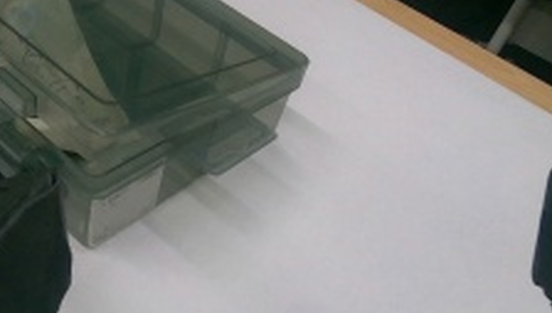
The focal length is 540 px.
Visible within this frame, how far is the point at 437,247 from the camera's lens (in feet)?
0.854

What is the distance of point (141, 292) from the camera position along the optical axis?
0.645ft

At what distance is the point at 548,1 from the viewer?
5.075 feet

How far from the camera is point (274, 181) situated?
26.2cm

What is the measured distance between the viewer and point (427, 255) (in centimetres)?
25.5

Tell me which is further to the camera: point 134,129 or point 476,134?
point 476,134

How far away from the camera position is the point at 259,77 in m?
0.233

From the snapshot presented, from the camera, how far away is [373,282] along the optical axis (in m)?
0.233

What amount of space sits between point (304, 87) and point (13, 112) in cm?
18.4

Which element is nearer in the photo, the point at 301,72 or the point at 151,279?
the point at 151,279

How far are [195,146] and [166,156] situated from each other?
16 mm

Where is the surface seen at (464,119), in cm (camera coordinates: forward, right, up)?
(35.8, 12.4, 2.4)

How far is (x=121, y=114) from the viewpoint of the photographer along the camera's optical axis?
0.583 feet

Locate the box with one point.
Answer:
[55, 45]

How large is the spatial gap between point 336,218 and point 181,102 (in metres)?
0.099

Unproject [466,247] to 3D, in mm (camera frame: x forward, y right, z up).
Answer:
(267, 94, -45)

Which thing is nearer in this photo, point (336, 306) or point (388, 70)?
point (336, 306)

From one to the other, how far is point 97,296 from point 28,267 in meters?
0.121
